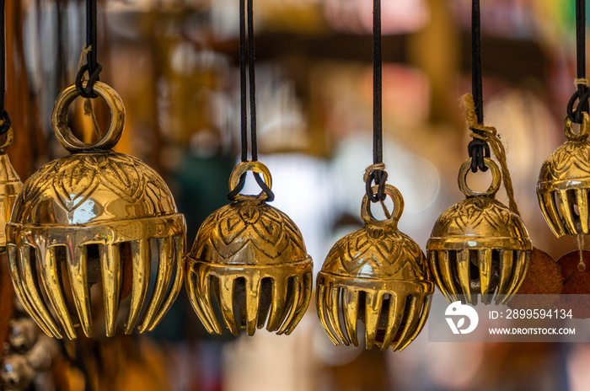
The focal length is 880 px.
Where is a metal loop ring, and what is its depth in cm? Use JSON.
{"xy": [66, 129], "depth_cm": 29.4}
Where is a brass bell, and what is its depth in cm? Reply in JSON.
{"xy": [95, 233], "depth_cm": 27.7}
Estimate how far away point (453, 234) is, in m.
0.31
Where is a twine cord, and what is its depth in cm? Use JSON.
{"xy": [492, 142], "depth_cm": 32.5}
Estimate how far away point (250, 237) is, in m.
0.30
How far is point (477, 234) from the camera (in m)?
0.31
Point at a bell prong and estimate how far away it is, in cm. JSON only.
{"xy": [174, 285], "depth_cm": 30.4}
